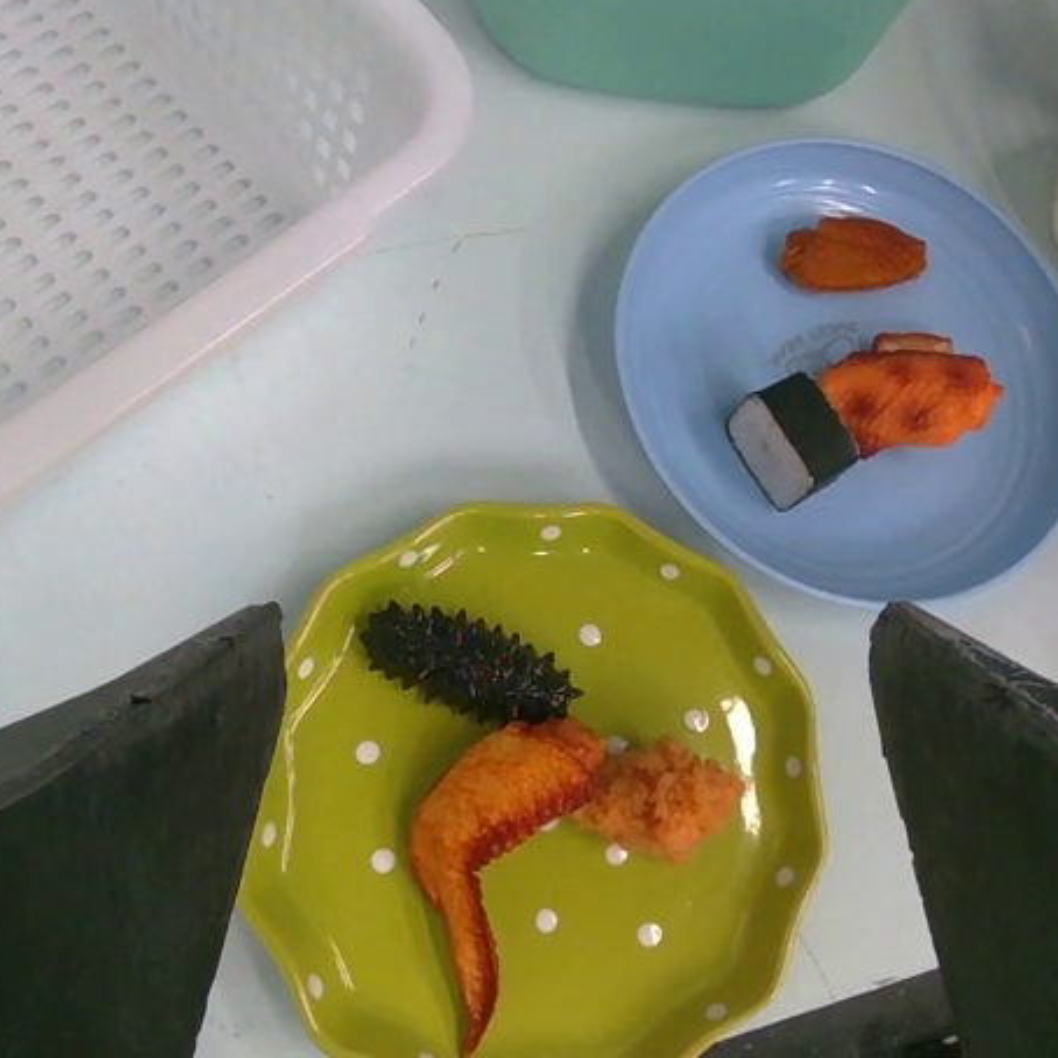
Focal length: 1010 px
In a selfie-style mirrored version of this photo, is the blue plate near x=933, y=516 on the left side? Answer: yes
Should a planner that only sees the left half of the picture be able to grasp the blue plate near x=933, y=516? Answer: no
